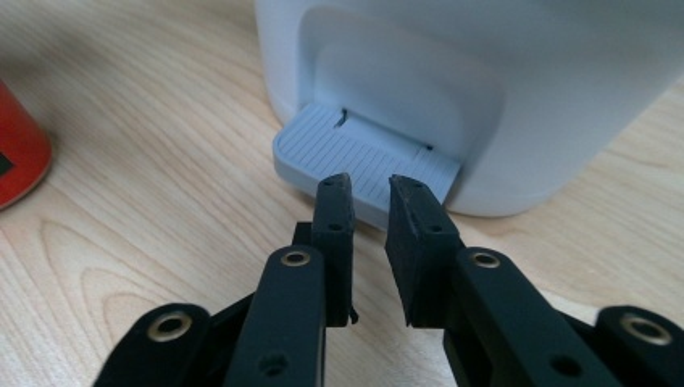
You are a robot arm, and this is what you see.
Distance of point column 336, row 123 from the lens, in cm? 13.9 centimeters
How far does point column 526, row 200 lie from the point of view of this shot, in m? 0.149 meters
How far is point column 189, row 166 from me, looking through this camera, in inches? 6.4 inches
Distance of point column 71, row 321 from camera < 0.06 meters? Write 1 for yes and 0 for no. 0
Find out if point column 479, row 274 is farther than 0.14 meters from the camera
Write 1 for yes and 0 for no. 0
